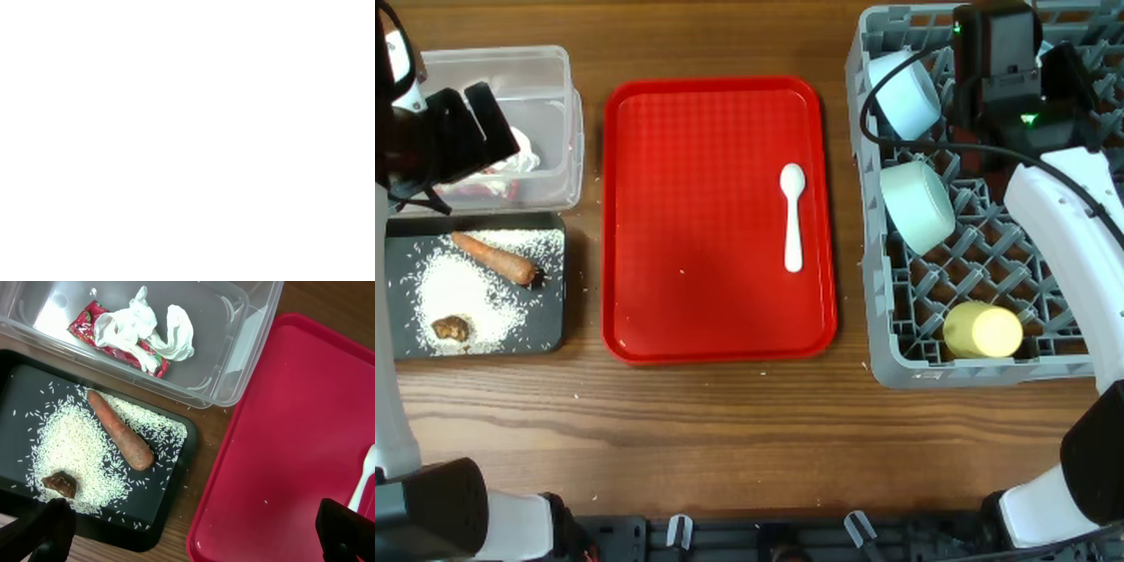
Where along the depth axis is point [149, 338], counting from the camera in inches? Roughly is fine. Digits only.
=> 13
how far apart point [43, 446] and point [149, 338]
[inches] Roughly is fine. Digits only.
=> 8
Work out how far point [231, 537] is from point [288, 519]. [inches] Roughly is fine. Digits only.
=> 4
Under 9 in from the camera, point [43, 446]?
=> no
